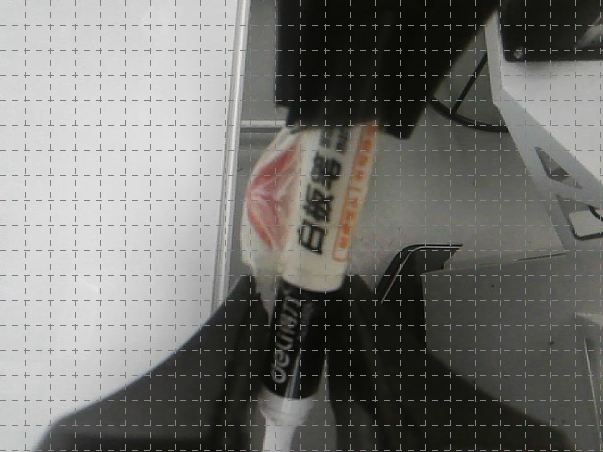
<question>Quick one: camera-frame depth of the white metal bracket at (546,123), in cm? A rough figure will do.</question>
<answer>Around 38 centimeters.</answer>
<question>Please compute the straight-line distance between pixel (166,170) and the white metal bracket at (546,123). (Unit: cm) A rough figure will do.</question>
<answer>Around 31 centimeters.</answer>
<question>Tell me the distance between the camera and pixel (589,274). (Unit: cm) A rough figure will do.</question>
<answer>Around 50 centimeters.</answer>
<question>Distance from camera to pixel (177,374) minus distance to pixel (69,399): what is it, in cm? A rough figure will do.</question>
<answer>Around -21 centimeters.</answer>
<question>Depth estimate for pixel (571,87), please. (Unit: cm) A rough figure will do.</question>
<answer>Around 38 centimeters.</answer>
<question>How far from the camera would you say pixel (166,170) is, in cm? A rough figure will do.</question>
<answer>Around 38 centimeters.</answer>
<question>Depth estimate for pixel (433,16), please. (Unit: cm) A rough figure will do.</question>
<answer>Around 8 centimeters.</answer>
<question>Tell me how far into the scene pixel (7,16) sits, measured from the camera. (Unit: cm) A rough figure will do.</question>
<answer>Around 29 centimeters.</answer>
